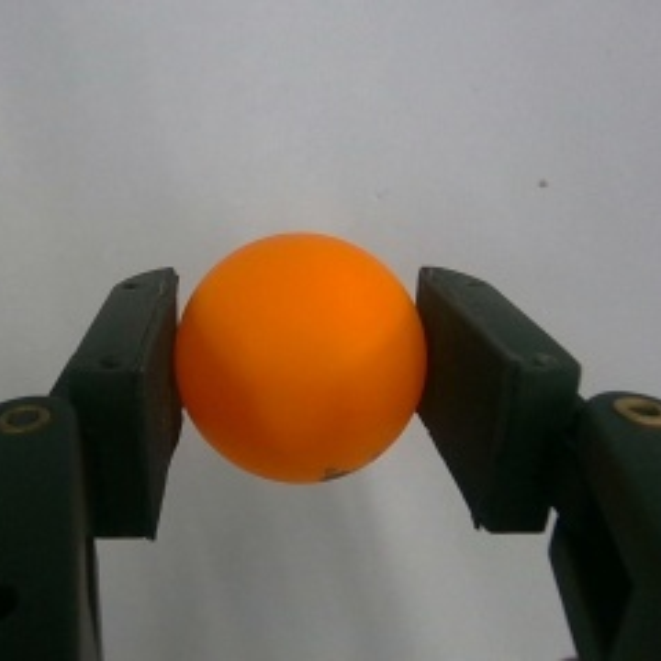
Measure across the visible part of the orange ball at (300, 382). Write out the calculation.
Physical span ≈ 4.0 cm
Edge pixels: (300, 235), (300, 480)
Apparent span = 480 - 235 = 245 px
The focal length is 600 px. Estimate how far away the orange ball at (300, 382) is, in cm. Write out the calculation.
Distance from the camera = focal length × physical span / apparent span = 600 × 4.0 / 245 = 9.8 cm
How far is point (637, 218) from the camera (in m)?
0.17
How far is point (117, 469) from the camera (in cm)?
7.9
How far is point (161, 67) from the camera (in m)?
0.19
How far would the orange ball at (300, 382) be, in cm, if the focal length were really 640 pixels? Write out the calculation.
Distance from the camera = focal length × physical span / apparent span = 640 × 4.0 / 245 = 10.4 cm
